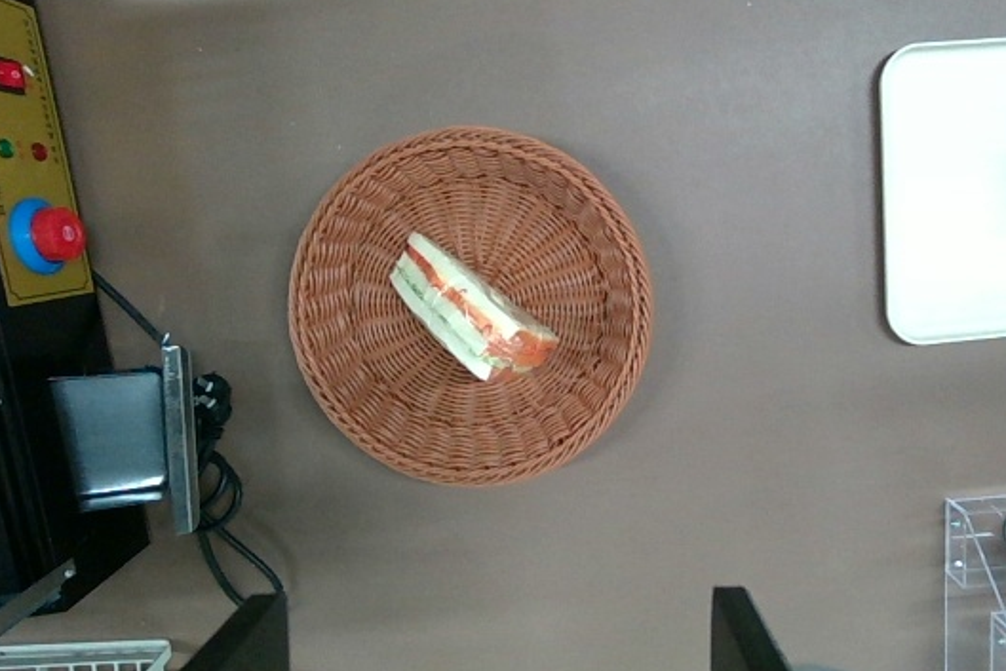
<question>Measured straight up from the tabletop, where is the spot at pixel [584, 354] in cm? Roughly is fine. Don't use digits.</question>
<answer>two centimetres</answer>
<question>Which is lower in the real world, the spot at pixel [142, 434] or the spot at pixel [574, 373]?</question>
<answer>the spot at pixel [574, 373]</answer>
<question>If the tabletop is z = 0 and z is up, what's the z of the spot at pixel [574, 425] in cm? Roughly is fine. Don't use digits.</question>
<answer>five centimetres</answer>
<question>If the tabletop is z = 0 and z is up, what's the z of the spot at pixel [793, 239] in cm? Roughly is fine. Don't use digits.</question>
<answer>zero centimetres</answer>
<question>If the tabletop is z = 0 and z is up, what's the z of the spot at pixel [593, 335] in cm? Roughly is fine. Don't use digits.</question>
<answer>two centimetres</answer>
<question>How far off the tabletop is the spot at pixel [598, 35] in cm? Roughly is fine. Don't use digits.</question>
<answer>zero centimetres</answer>
